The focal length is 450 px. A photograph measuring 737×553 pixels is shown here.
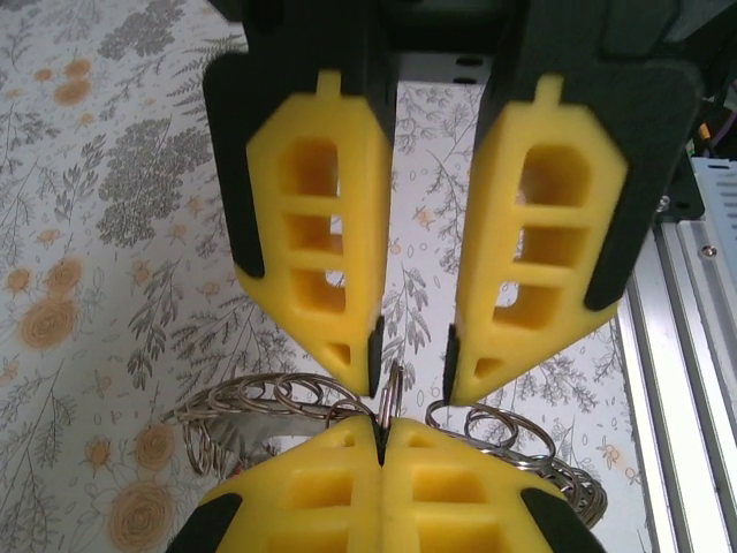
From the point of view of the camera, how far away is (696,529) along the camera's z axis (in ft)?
0.852

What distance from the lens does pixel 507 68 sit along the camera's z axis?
0.068m

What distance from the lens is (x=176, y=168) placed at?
1.382ft

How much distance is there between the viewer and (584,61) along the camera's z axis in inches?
2.44

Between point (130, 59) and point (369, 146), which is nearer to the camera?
point (369, 146)

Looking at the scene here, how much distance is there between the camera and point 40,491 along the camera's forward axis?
290 millimetres

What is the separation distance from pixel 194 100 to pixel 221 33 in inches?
4.49

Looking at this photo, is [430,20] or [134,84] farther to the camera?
[134,84]

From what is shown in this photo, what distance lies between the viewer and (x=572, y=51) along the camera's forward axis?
0.062 m

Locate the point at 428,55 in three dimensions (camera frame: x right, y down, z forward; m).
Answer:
(0.012, -0.048, 0.096)

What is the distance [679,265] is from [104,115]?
55.5 cm

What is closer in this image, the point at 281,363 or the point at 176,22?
the point at 281,363

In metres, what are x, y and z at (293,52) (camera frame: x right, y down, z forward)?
(-0.012, -0.034, 0.068)

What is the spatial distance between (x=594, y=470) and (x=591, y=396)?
1.83 inches

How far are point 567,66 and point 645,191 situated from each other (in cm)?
2.3

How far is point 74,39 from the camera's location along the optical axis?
533 mm

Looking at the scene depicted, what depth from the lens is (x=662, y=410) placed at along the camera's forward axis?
29.3 centimetres

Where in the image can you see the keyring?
(271, 398)
